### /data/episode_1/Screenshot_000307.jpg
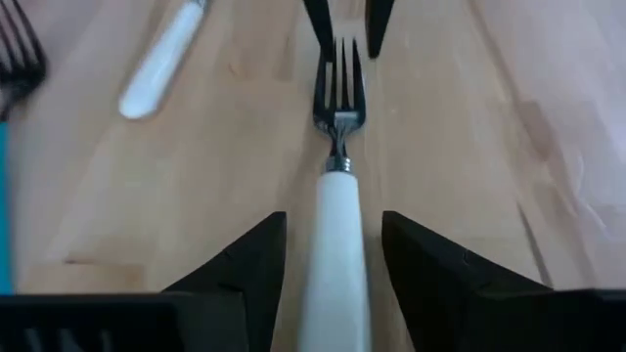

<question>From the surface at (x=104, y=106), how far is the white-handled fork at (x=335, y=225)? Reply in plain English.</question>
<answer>Close to 14.0 centimetres.</answer>
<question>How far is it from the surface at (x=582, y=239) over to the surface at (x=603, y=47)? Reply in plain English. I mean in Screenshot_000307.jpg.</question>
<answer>It's about 11.1 centimetres.</answer>
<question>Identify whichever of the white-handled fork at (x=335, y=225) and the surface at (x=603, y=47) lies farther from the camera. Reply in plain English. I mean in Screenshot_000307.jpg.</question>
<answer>The surface at (x=603, y=47) is the farther one.</answer>
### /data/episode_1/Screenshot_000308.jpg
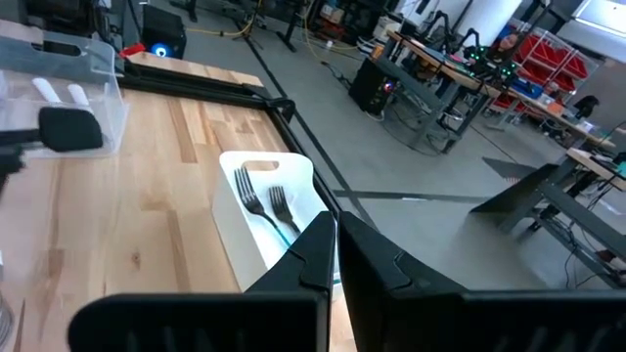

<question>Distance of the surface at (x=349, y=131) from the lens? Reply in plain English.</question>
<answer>About 305.0 centimetres.</answer>
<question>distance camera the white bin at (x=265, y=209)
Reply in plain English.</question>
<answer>About 44.2 centimetres.</answer>
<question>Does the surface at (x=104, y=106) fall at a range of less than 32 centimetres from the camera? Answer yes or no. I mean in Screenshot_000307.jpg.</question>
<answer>Yes.</answer>
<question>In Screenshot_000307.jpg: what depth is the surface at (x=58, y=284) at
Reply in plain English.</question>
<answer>Around 11.2 centimetres.</answer>
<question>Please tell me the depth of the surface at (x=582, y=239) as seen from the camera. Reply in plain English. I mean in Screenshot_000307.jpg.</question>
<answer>10.7 centimetres from the camera.</answer>
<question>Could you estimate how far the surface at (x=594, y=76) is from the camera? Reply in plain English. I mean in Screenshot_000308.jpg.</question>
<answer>Roughly 485.9 centimetres from the viewpoint.</answer>
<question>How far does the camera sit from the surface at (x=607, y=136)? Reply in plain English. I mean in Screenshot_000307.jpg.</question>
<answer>Somewhere near 12.8 centimetres.</answer>
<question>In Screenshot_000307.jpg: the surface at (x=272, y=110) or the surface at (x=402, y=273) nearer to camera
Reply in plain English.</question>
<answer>The surface at (x=402, y=273) is nearer the lens.</answer>
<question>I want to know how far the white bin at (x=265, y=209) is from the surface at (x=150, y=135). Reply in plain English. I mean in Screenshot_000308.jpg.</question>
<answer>roughly 22.0 centimetres</answer>
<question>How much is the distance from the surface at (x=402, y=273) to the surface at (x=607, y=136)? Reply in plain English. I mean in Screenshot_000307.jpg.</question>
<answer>They're about 11.2 centimetres apart.</answer>
